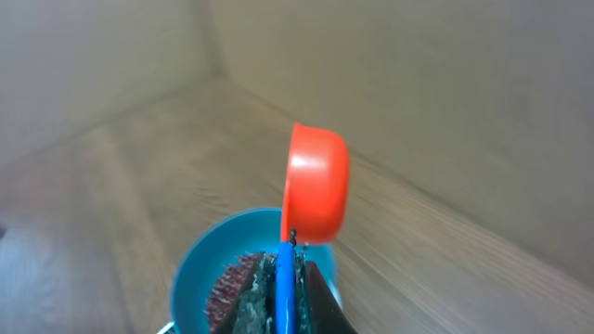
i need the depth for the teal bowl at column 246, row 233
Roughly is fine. 37 centimetres
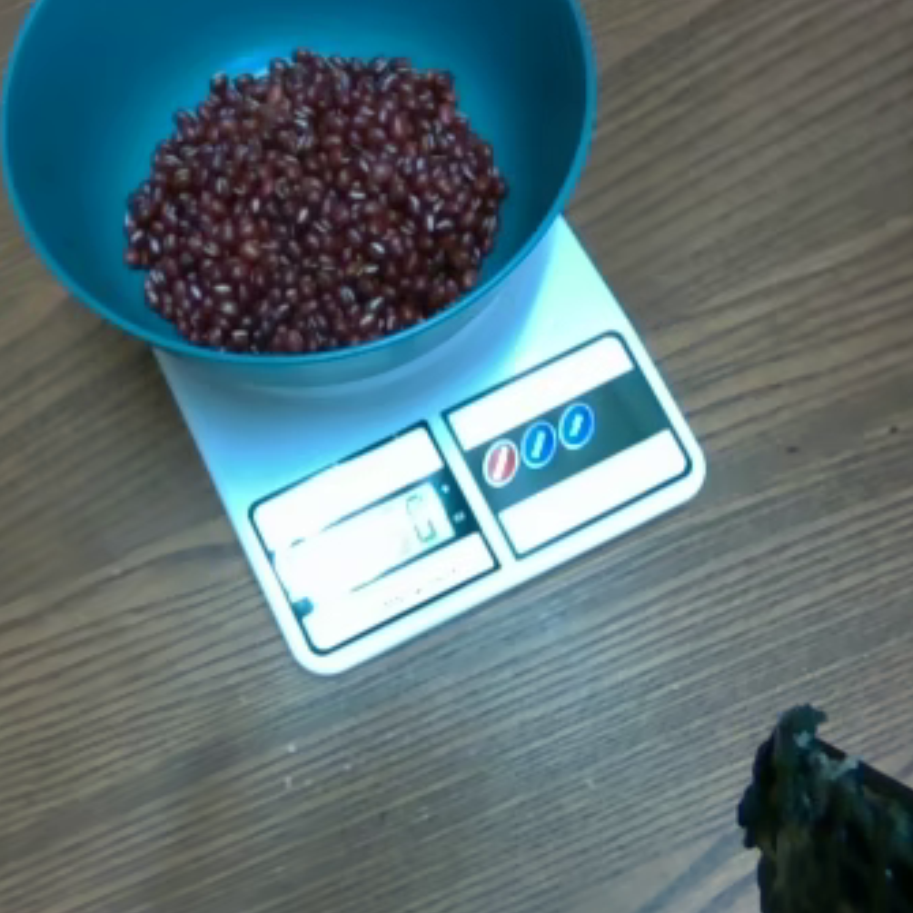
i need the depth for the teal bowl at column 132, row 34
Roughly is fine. 29 centimetres
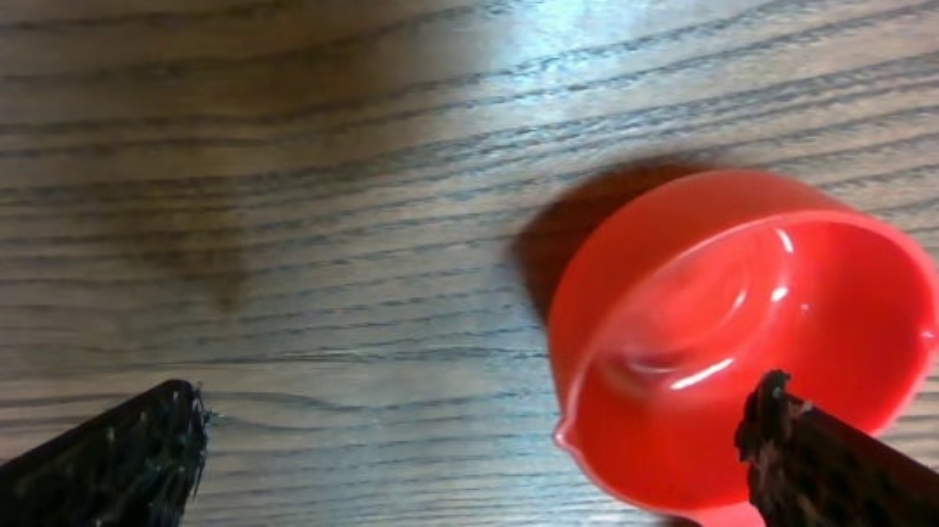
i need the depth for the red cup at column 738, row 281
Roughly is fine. 12 centimetres
